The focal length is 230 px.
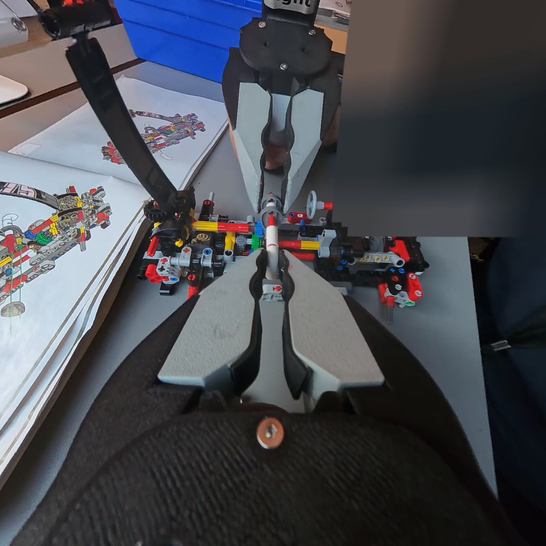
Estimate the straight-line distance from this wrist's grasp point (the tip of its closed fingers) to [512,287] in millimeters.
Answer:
267

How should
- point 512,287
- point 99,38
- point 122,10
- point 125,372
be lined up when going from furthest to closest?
point 99,38 → point 122,10 → point 512,287 → point 125,372

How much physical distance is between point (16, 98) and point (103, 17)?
369 mm

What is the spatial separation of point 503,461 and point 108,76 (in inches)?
17.00

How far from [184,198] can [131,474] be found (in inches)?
6.46

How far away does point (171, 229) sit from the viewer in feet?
0.519

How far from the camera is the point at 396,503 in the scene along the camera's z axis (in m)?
0.041

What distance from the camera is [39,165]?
208 mm

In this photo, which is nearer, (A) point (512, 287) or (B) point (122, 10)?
(A) point (512, 287)

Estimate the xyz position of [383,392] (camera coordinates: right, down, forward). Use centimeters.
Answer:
(3.0, 3.2, 6.1)

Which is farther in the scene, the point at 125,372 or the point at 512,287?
the point at 512,287

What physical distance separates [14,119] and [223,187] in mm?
282

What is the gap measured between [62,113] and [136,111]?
9.1 cm

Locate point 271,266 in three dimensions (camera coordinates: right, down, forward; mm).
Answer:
(-1, -4, 141)

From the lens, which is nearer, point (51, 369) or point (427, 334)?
point (51, 369)

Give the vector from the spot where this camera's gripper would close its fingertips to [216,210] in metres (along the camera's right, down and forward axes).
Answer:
(-0.060, -0.052, 0.092)

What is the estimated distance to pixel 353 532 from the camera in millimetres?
38

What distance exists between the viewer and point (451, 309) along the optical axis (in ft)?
0.687

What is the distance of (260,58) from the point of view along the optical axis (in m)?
0.177

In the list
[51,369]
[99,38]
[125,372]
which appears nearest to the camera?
[125,372]

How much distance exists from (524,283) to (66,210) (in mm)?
432

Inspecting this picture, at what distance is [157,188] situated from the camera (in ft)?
0.491

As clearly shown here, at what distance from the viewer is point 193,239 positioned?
0.187 m

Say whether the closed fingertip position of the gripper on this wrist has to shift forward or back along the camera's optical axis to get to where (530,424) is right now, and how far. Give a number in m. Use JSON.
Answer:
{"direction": "forward", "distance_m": 0.055}

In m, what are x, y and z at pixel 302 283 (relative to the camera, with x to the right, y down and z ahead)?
(0.013, 0.005, 0.101)

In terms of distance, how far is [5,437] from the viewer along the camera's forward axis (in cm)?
11.8

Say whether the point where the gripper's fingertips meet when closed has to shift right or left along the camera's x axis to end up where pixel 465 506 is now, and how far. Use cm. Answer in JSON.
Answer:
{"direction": "right", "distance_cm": 3.4}
